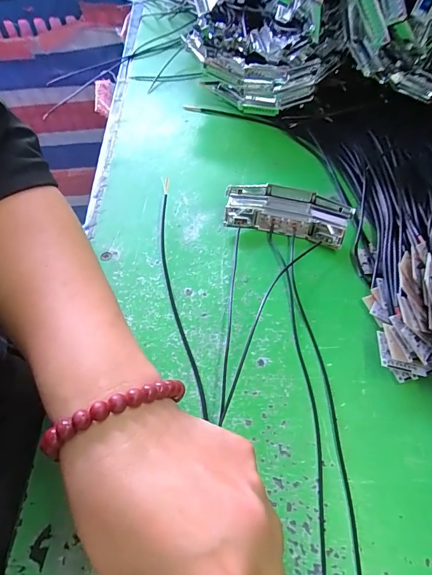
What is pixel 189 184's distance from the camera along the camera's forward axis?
361 millimetres

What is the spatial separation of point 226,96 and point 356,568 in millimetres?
415

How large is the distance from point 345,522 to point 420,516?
42 mm

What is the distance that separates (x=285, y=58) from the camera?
0.365m

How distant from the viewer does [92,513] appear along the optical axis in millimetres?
151

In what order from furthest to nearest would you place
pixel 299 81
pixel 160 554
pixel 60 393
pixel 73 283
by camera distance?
1. pixel 299 81
2. pixel 73 283
3. pixel 60 393
4. pixel 160 554

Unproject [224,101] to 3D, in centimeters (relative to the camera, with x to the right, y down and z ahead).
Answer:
(0.9, -20.0, 41.6)

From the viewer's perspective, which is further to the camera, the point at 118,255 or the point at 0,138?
the point at 118,255

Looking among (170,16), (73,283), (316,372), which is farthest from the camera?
(170,16)

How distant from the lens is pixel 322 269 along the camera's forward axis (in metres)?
0.301

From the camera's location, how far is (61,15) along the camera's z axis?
0.759 metres

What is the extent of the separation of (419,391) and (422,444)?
0.108ft

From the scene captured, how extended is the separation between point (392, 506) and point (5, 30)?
0.992 m

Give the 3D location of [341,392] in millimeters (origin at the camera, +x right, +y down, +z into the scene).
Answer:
(81, 68, 251)

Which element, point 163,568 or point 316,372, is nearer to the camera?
point 163,568

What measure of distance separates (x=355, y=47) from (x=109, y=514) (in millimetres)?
378

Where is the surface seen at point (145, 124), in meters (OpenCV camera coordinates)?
(-0.075, -0.173, 0.411)

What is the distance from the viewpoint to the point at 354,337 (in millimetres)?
271

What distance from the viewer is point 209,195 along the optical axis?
0.352 metres

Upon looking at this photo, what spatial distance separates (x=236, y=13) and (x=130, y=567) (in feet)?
1.553

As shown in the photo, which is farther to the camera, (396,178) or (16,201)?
(396,178)

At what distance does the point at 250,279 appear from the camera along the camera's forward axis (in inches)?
11.72

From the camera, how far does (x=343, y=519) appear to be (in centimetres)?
21.3
